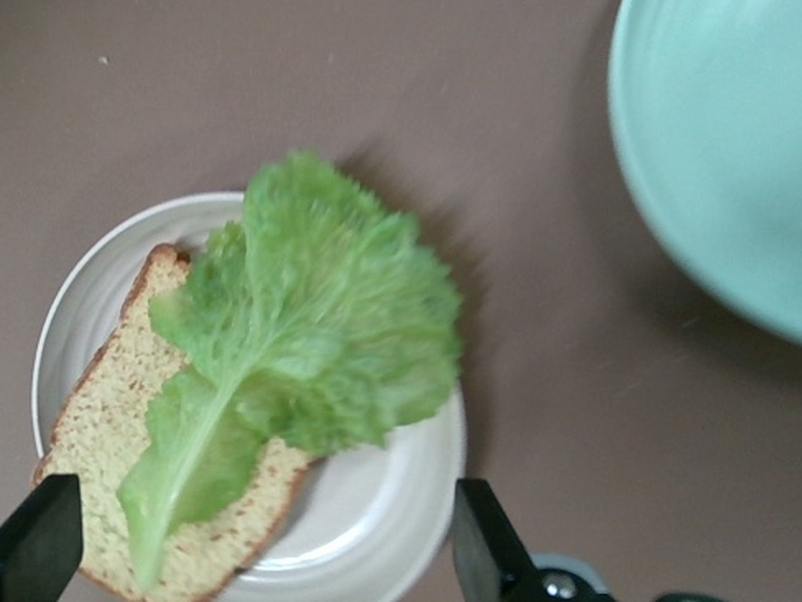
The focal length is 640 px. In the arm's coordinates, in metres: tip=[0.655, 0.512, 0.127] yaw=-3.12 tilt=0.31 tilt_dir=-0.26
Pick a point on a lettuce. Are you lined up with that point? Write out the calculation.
Lettuce: pixel (314, 314)
Going straight down, the gripper lands at: (351, 409)
Offset right in the image ~ -0.014 m
Offset up in the image ~ 0.036 m
Image right, in the arm's axes = (cos(yaw), sin(yaw)) = (cos(-3.12), sin(-3.12)) = (-1.000, -0.022)
Image up, in the arm's axes = (-sin(yaw), cos(yaw)) = (0.022, -1.000)
Move = offset right * image right + offset up * image up = -0.014 * (-1.000, -0.022) + 0.036 * (0.022, -1.000) = (0.015, -0.036) m
Goal = tip + move = (0.655, 0.512) + (0.015, -0.036) = (0.670, 0.476) m
Distance to move = sqrt(0.015**2 + (-0.036)**2) = 0.039 m
Lined up (within 0.02 m)? 0.039 >= 0.02, so no
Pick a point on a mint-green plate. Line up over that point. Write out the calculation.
Mint-green plate: pixel (723, 68)
Going straight down, the gripper lands at: (351, 409)
Offset right in the image ~ 0.135 m
Offset up in the image ~ 0.126 m
Image right, in the arm's axes = (cos(yaw), sin(yaw)) = (cos(-3.12), sin(-3.12)) = (-1.000, -0.022)
Image up, in the arm's axes = (-sin(yaw), cos(yaw)) = (0.022, -1.000)
Move = offset right * image right + offset up * image up = 0.135 * (-1.000, -0.022) + 0.126 * (0.022, -1.000) = (-0.132, -0.129) m
Goal = tip + move = (0.655, 0.512) + (-0.132, -0.129) = (0.523, 0.383) m
Distance to move = sqrt((-0.132)**2 + (-0.129)**2) = 0.185 m
Already lined up (within 0.02 m)? 0.185 >= 0.02, so no
